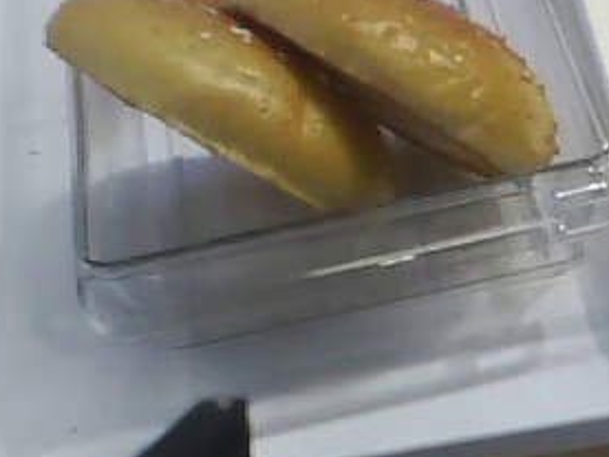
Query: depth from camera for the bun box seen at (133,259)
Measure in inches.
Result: Roughly 10.8 in.
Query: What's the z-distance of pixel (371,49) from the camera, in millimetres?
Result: Looks like 245 mm.
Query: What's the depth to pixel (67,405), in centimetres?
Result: 31.6 cm, roughly.
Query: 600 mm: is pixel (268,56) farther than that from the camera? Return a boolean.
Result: False
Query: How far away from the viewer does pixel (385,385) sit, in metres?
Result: Its depth is about 0.302 m.
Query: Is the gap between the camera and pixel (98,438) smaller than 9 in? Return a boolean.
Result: False
